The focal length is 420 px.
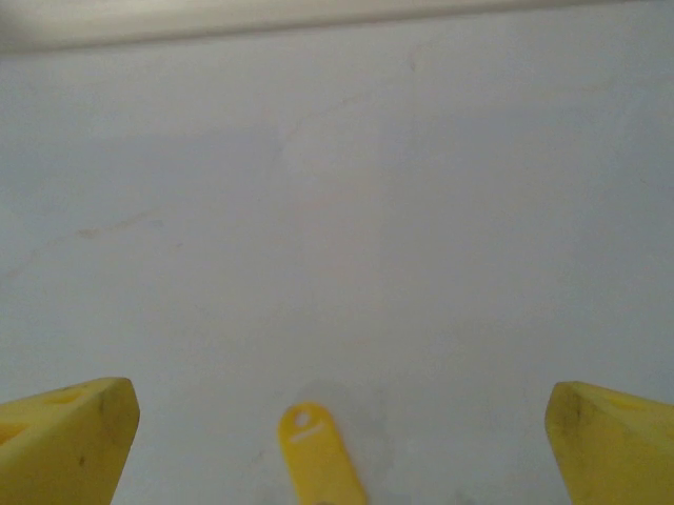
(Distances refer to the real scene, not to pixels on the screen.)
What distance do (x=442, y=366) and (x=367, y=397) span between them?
3.4 centimetres

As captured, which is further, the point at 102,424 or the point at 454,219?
the point at 454,219

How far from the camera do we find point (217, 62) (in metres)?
0.346

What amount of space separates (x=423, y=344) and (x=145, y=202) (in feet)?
0.589

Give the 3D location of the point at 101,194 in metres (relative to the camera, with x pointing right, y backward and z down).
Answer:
(-0.144, -0.254, -0.036)

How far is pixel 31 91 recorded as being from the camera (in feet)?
1.125

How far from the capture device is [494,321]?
0.180 metres

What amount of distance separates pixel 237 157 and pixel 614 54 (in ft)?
0.941

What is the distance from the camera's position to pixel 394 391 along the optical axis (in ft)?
0.542

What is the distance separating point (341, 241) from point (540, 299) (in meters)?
0.098

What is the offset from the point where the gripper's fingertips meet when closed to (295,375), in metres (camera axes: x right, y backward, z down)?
(-0.018, -0.079, 0.018)

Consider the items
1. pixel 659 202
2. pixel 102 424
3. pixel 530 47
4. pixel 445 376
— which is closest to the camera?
pixel 102 424

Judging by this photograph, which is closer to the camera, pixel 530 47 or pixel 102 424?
pixel 102 424

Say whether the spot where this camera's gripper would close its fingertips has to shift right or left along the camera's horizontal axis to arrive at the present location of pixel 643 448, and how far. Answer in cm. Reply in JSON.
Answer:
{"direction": "right", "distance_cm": 4.8}

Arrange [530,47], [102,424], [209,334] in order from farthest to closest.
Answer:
[530,47]
[209,334]
[102,424]

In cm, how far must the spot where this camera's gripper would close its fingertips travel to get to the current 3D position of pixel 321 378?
7.9

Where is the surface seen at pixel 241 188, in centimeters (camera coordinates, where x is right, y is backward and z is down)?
(-5.5, -24.6, -3.8)

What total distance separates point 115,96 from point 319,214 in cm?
21.9

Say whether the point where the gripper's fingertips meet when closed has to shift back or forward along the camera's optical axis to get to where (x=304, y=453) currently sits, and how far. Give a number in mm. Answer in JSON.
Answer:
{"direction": "forward", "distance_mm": 59}

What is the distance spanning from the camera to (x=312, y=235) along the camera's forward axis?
21.9 centimetres

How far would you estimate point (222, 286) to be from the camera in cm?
20.3

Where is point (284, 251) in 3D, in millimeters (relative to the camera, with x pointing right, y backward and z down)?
(-26, -214, 0)

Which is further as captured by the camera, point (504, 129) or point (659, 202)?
point (504, 129)

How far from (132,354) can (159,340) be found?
1.3cm

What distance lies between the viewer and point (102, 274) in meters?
0.215

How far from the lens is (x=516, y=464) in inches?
5.74

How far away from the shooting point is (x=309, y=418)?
0.527 feet
